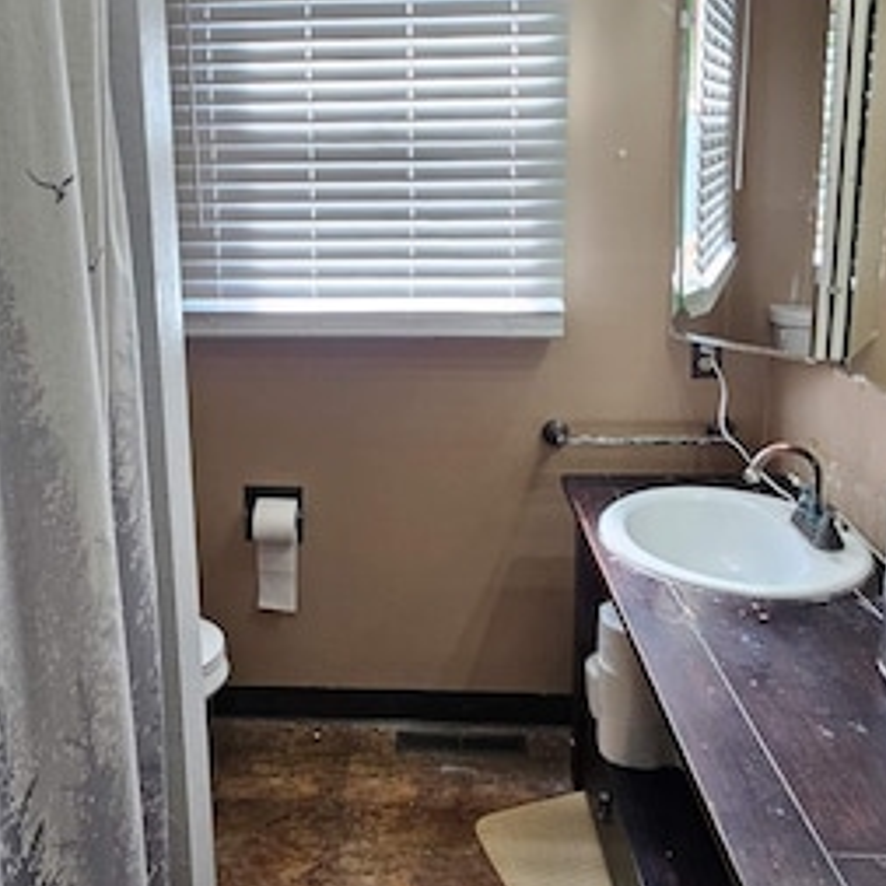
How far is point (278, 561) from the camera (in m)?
2.447
